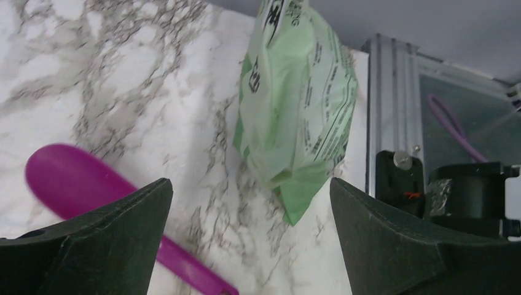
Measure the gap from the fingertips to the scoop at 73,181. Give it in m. About 0.184 meters
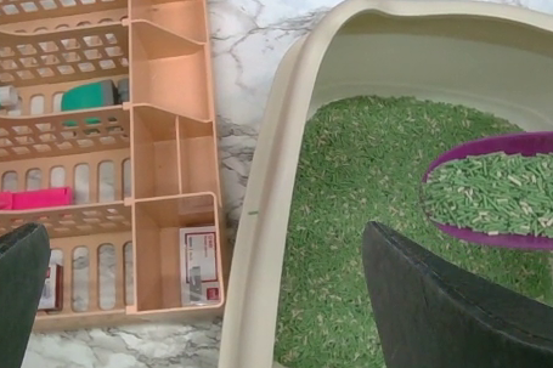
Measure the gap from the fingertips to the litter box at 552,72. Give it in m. About 0.381 meters
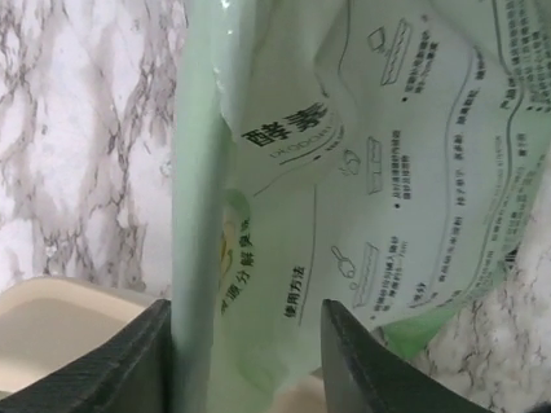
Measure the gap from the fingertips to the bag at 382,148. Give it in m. About 0.086 meters
